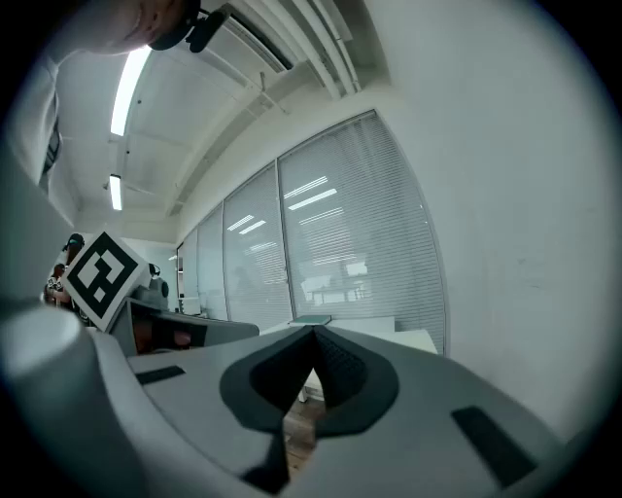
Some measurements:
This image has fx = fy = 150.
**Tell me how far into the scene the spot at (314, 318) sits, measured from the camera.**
38 inches.

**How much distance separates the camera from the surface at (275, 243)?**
52 inches.

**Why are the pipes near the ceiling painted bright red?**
They aren't red, the pipes up there are a pale whitish colour.

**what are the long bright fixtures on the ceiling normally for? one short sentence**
They light up the room.

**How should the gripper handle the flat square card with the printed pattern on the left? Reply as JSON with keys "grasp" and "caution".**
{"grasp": "pinch it lightly by an edge", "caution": "don't bend it or scuff the printed face"}

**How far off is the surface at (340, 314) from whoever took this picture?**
38 inches.

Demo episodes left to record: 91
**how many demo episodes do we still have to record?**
There are 91 episodes left to record.

